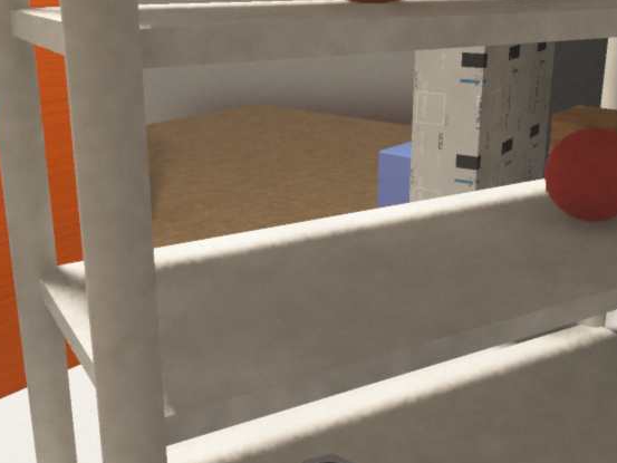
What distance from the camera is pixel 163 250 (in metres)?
0.43

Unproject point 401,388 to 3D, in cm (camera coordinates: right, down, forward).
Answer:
(6.4, 11.0, 54.2)

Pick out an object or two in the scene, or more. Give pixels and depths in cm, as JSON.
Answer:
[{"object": "ball", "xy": [595, 174], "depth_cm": 44.2}]

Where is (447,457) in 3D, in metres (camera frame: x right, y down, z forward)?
(0.083, 0.135, 0.467)

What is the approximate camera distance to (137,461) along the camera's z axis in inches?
10.04

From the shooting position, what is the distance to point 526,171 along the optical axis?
2.275 feet

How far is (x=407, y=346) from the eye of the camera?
318 mm

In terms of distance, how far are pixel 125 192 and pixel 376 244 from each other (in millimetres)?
228

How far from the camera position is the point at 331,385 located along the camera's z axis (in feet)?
0.99

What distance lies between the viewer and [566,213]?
47.5 centimetres

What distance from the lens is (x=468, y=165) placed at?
1.913 feet

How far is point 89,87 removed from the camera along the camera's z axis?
0.705ft
